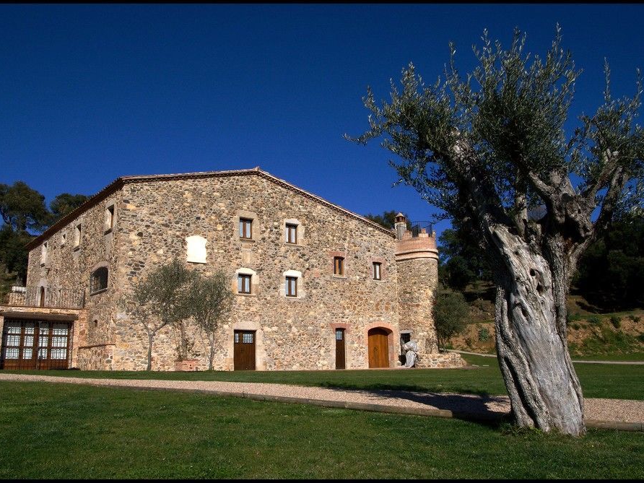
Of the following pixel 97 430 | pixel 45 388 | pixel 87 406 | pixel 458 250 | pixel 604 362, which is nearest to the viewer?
pixel 97 430

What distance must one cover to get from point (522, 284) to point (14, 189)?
62.8 m

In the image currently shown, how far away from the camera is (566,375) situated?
24.6 feet

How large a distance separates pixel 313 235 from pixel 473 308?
24.1 metres

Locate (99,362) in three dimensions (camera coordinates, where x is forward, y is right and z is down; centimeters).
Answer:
(2152, -867, 469)

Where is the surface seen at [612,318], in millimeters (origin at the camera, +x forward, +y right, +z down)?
(35800, 18884, 4973)

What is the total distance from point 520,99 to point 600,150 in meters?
1.45

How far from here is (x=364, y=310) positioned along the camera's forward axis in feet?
93.2

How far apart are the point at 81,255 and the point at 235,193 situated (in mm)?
7693

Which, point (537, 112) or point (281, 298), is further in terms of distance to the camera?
point (281, 298)

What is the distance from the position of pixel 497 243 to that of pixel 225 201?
18.3 m

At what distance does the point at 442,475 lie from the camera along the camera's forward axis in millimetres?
5612

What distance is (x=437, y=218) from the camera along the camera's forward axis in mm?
10046

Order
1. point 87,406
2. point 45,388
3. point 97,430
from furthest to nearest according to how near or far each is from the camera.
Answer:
1. point 45,388
2. point 87,406
3. point 97,430

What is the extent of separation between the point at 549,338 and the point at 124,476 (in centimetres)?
559

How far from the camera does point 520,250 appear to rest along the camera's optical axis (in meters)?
7.89

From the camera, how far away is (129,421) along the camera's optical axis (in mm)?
8222

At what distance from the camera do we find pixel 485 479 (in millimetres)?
5419

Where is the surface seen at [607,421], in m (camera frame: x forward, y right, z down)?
(7.77, 4.03, 2.55)

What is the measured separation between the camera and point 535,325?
7613mm

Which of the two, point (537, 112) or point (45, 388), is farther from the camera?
point (45, 388)

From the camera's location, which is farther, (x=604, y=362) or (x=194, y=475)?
(x=604, y=362)

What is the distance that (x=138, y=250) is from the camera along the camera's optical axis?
73.4ft
